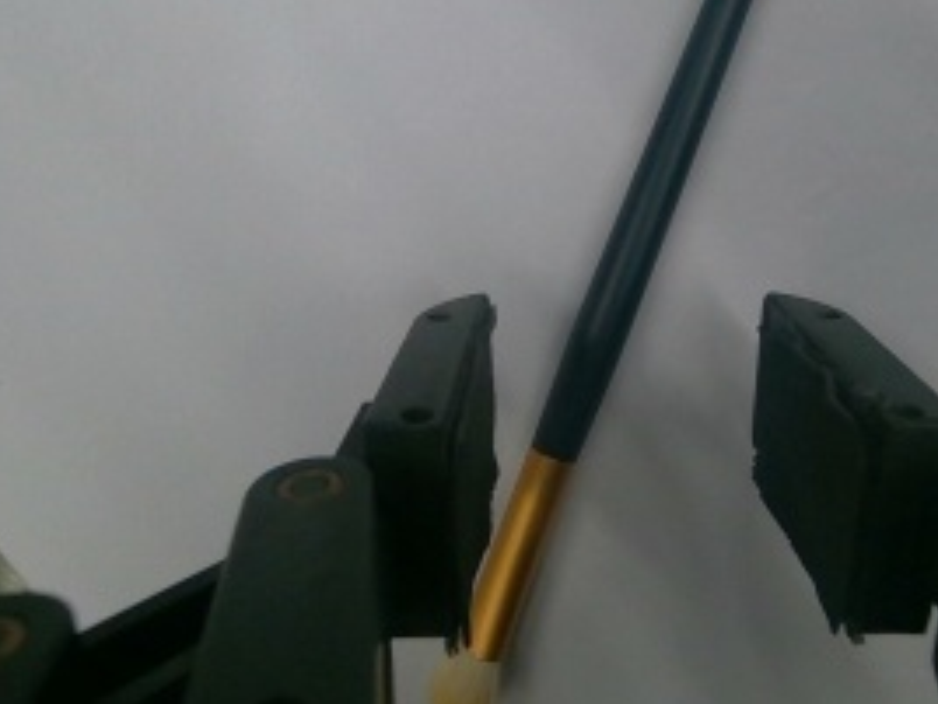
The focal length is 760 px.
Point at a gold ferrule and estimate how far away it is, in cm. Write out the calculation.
Location: (516, 551)
Edges: (479, 655), (548, 461)
Apparent size = √((548 − 479)² + (655 − 461)²) = 206 px
Physical size ≈ 3.4 cm
Depth = focal length × physical size / apparent size = 760 × 3.4 / 206 = 12.5 cm
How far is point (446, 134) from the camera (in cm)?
11.6
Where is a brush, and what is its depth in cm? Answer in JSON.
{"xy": [463, 684], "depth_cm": 12.3}
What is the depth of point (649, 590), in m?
0.121
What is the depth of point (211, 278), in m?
0.121
